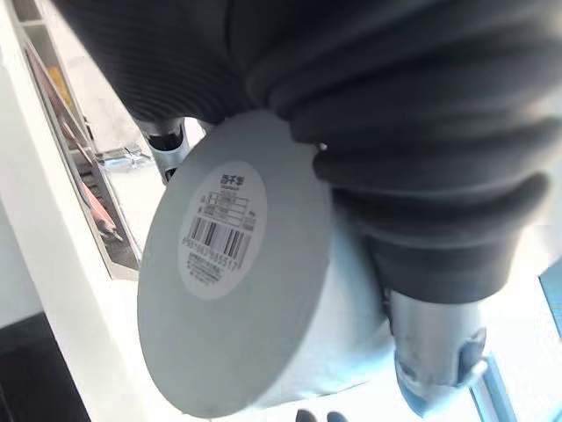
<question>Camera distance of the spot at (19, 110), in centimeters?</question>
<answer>around 16.6 centimeters</answer>
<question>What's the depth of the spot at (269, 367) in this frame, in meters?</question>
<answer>around 0.066 meters</answer>
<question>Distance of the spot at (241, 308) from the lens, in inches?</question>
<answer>around 3.0 inches</answer>
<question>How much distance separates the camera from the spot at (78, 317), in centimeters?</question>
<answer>around 17.4 centimeters</answer>
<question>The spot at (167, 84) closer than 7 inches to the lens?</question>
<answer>yes</answer>
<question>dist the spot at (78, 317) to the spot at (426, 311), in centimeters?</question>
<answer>around 20.6 centimeters</answer>
